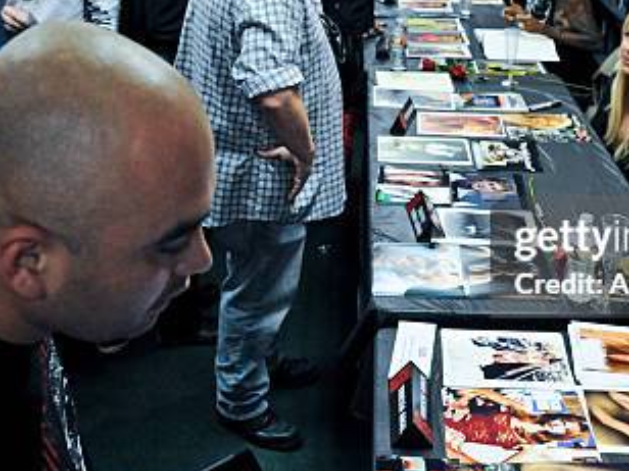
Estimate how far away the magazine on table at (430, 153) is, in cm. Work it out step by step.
Opposite edges: (375, 150), (472, 154)
Physical span: about 29.0 cm
Span in the image = sqrt((472 - 375)^2 + (154 - 150)^2) = 97 px
Focal length: about 960 px
Distance from the camera = focal length * physical span / span in the image = 960 * 29.0 / 97 = 287.0 cm
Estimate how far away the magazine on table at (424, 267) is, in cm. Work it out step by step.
Opposite edges: (372, 270), (491, 270)
Physical span: about 27.0 cm
Span in the image = 491 - 372 = 119 px
Distance from the camera = focal length * physical span / span in the image = 960 * 27.0 / 119 = 217.8 cm
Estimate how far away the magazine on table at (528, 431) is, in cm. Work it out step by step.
Opposite edges: (442, 426), (590, 426)
Physical span: about 25.8 cm
Span in the image = 590 - 442 = 148 px
Distance from the camera = focal length * physical span / span in the image = 960 * 25.8 / 148 = 167.4 cm
